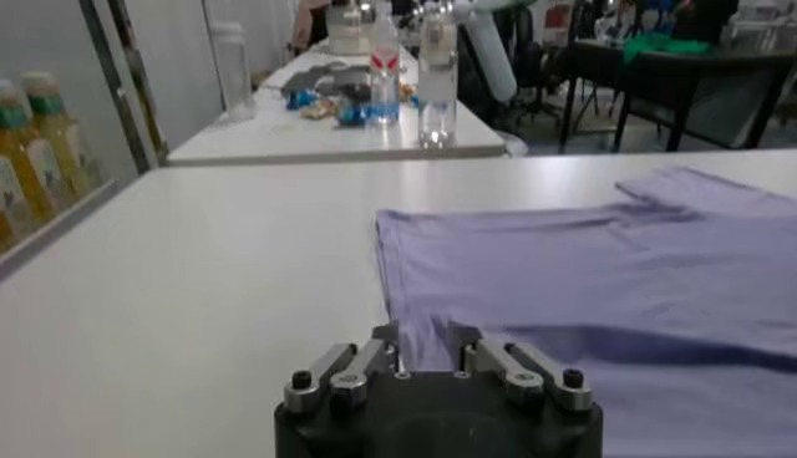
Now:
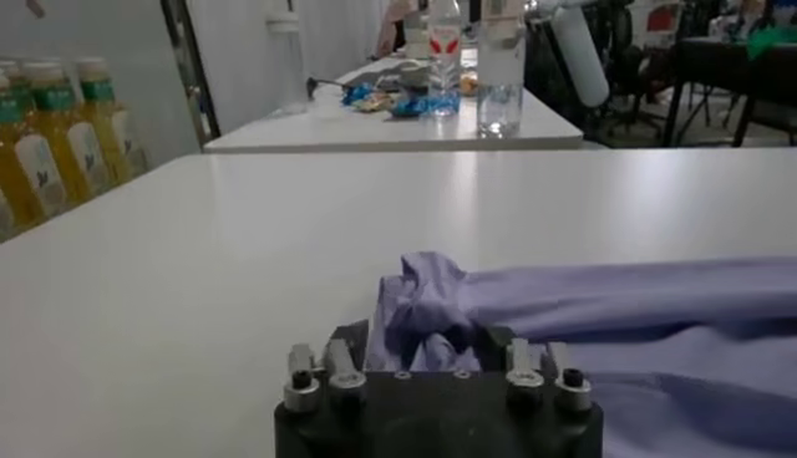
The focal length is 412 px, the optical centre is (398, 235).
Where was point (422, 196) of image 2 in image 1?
[390, 203]
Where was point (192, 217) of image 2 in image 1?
[194, 231]
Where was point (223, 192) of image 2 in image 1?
[211, 206]
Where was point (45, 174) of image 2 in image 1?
[10, 194]
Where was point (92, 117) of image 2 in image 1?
[47, 133]
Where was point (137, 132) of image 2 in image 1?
[88, 144]
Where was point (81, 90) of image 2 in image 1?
[29, 105]
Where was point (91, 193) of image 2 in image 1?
[53, 209]
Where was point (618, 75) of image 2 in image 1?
[523, 70]
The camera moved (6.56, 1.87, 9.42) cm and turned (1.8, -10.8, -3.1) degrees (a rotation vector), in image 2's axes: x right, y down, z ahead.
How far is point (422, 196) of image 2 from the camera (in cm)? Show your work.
In image 1: (390, 203)
Lens distortion: small
With the camera's turn undone = (390, 203) rotated by (-1.8, 10.8, 3.1) degrees = (470, 217)
Disparity in x = 470 - 422 = 48 px
Pixels from centre = 470 - 398 = 72 px
Depth = (focal length · move right - pixels from centre · move ahead) / disparity = (412 · 6.56 - 72 · 9.42) / 48 = (2702.72 - 678.24) / 48 = 2024.48 / 48 = 42.2 cm
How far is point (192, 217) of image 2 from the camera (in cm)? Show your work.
In image 1: (194, 231)
Lens distortion: small
With the camera's turn undone = (194, 231) rotated by (-1.8, 10.8, 3.1) degrees = (284, 236)
Disparity in x = 284 - 192 = 92 px
Pixels from centre = 284 - 398 = -114 px
Depth = (focal length · move right - pixels from centre · move ahead) / disparity = (412 · 6.56 - (-114) · 9.42) / 92 = (2702.72 - (-1073.88)) / 92 = 3776.6 / 92 = 41.0 cm
